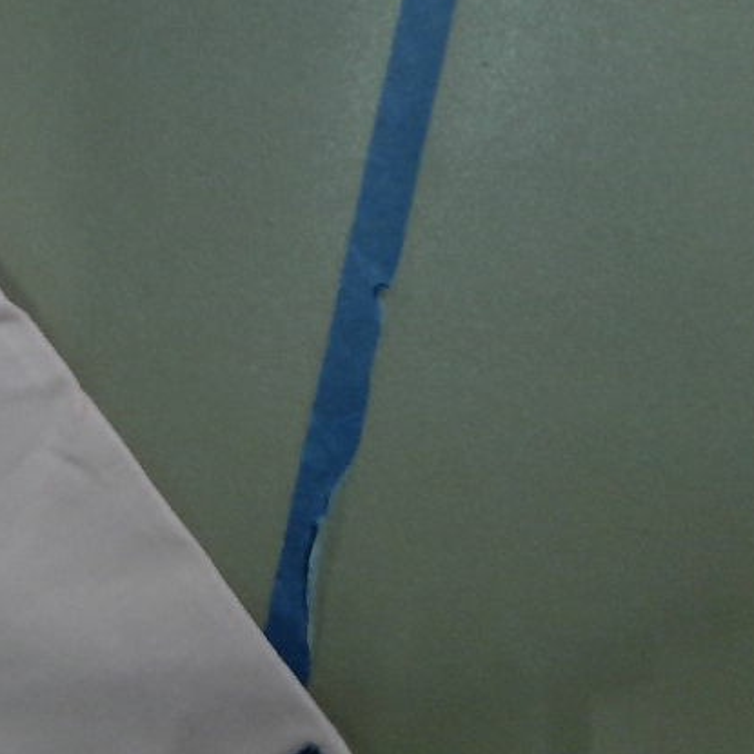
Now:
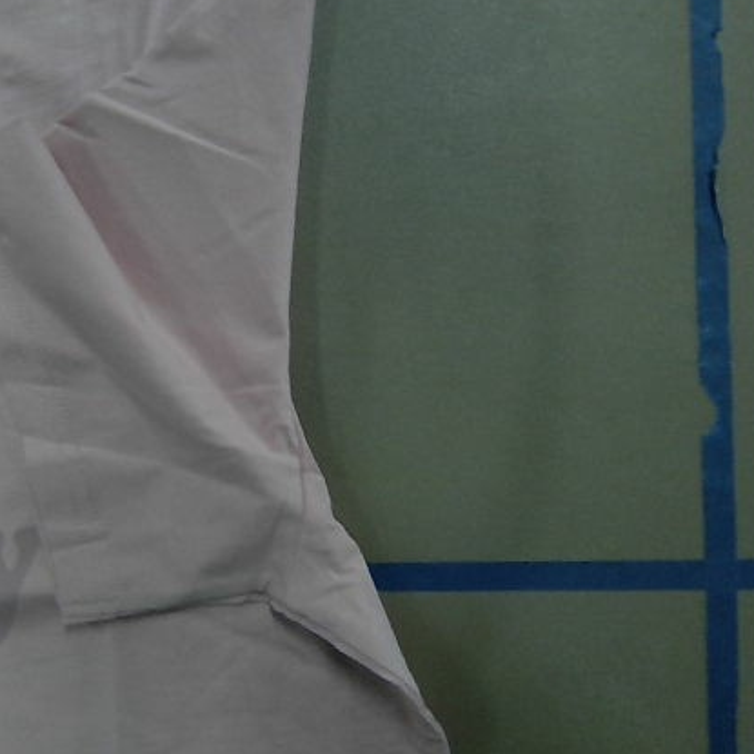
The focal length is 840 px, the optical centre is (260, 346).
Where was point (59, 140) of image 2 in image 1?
out of view
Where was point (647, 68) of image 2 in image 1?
[266, 315]
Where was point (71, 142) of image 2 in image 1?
out of view
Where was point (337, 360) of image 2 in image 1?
out of view
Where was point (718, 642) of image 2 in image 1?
out of view
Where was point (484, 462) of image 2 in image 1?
out of view
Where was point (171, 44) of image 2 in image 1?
out of view
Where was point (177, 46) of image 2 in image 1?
out of view
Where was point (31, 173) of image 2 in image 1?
out of view
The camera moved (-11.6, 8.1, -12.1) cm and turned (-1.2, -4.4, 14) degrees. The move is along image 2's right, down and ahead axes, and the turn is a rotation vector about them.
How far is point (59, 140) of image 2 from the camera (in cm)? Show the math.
In image 1: out of view, so can't triangulate
Estimated depth ≈ 29.8 cm
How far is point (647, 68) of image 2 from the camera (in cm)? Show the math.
In image 1: (266, 315)
Lens distortion: small
With the camera's turn undone = (266, 315) rotated by (1.2, 4.4, -14) degrees = (320, 289)
Shift in x = 320 - 647 = -327 px
Pixels from centre = 320 - 260 = 60 px
Depth = (focal length * move right - pixels from centre * move ahead) / shift = (840 * (-11.6) - 60 * (-12.1)) / (-327) = (-9744 - (-726)) / (-327) = -9018 / (-327) = 27.6 cm
